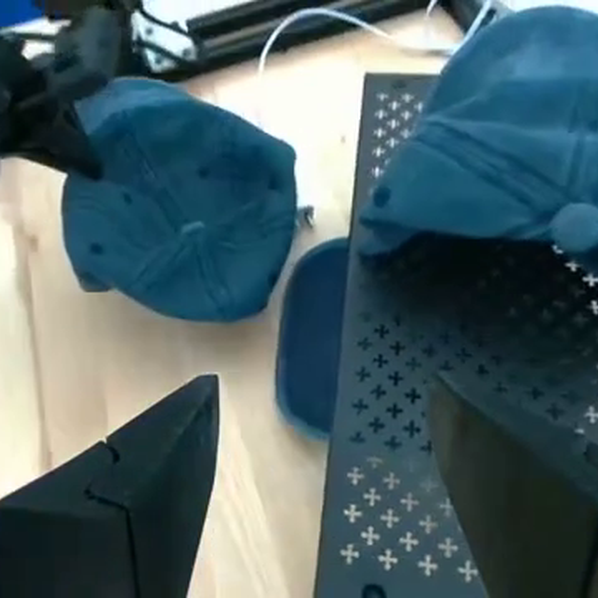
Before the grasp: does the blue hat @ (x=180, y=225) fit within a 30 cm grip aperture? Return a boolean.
true

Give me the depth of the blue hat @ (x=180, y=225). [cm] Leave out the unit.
37.9

